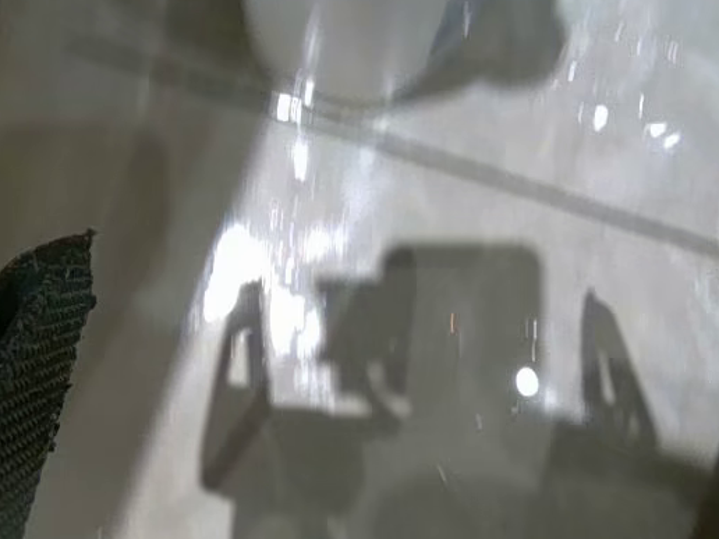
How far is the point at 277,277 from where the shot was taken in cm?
28.0

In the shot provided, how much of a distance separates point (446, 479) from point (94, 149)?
5.91 inches

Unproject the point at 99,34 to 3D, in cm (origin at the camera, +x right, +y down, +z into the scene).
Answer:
(-8.0, -7.2, 27.6)

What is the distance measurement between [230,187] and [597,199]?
115 mm

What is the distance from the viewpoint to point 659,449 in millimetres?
281

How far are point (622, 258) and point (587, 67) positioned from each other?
6.1 cm

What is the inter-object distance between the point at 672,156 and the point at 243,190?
0.444 ft

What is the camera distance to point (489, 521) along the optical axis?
0.908 feet

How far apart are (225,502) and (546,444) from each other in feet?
0.34

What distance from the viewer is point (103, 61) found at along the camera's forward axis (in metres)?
0.28

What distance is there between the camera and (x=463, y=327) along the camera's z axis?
28.1 cm

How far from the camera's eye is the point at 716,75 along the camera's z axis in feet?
0.94

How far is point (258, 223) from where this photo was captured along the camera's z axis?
28.1 cm

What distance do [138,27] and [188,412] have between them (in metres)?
0.12

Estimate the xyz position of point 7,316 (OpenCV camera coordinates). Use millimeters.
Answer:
(-40, 5, 99)

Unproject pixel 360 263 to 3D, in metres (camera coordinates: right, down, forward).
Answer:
(0.000, -0.001, 0.281)

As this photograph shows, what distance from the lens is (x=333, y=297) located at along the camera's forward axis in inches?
11.04

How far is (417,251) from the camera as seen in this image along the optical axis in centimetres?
28.2
